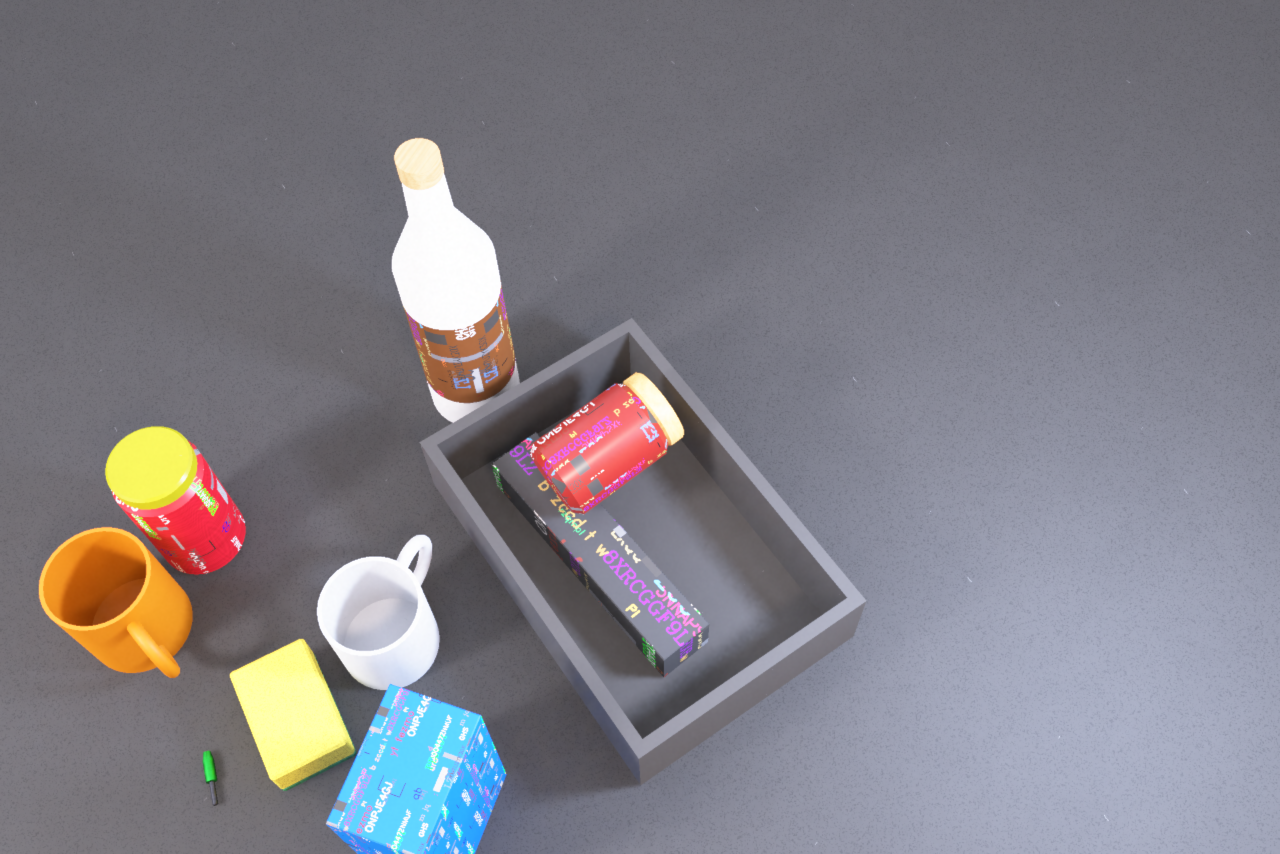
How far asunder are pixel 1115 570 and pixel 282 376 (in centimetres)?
71.1

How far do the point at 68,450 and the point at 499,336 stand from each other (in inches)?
15.44

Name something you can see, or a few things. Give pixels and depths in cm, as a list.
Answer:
- mug (381, 617): 102.0 cm
- plug (210, 774): 95.9 cm

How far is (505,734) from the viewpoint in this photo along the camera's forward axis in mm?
977

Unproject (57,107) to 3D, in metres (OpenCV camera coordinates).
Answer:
(-0.574, -0.315, 1.287)

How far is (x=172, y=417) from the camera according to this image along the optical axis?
111.5cm

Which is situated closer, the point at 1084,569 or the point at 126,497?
the point at 126,497

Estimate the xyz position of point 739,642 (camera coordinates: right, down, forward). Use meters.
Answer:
(0.077, 0.166, 1.006)

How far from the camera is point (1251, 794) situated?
0.95 metres

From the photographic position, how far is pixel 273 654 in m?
0.97

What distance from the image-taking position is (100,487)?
1084mm

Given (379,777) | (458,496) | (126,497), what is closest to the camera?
(379,777)

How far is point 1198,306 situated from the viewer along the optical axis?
1150 mm

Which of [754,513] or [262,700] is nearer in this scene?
[262,700]

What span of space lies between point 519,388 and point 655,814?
1.119 feet

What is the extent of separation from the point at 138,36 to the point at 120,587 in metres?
0.61

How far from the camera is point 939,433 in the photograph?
3.588 feet

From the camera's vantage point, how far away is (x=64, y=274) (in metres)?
1.19
